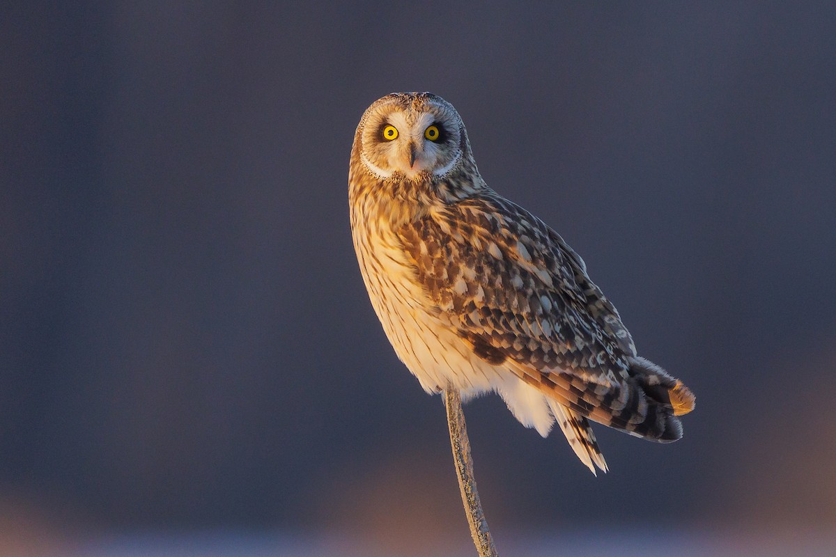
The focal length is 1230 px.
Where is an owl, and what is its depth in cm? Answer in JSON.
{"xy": [492, 286], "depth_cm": 95.7}
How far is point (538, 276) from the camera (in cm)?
97.6
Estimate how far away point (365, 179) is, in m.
0.98
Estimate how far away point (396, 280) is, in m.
0.96
